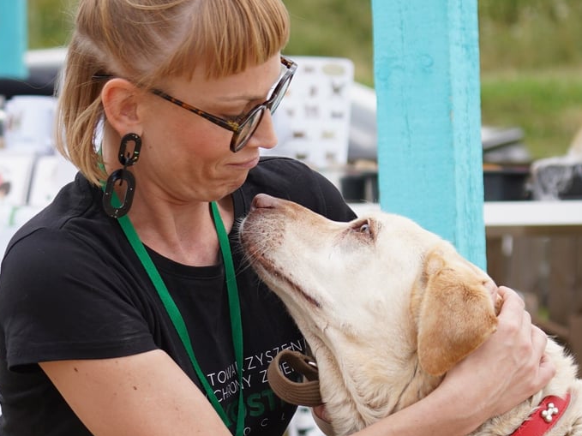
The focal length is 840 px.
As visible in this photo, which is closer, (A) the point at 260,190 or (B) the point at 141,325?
(B) the point at 141,325

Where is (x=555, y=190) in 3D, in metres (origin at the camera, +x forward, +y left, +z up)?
(3.40, -1.07, 0.11)

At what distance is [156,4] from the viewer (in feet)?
5.92

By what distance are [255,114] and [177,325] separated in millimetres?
516

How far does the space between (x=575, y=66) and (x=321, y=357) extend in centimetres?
1325

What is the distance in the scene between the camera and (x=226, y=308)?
2.09 meters

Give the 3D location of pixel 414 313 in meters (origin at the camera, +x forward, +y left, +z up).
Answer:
(2.00, -0.29, -0.23)

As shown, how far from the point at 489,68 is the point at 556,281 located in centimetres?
927

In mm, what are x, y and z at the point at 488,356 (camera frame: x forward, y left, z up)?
(1825, -429, -302)

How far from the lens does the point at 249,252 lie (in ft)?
7.00

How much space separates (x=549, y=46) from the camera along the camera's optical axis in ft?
47.4

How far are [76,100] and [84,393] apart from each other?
0.69m

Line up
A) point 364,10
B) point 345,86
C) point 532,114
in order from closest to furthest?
point 345,86
point 532,114
point 364,10

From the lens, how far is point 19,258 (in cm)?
177

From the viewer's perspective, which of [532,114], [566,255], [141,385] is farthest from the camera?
[532,114]

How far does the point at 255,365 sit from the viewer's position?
2.10m

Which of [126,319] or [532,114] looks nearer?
[126,319]

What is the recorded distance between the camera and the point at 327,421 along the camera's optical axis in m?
2.17

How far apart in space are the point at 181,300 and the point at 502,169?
2.01 m

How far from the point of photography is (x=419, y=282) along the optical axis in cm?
206

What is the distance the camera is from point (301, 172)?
243 centimetres

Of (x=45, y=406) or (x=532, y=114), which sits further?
(x=532, y=114)

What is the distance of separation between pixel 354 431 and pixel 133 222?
29.7 inches
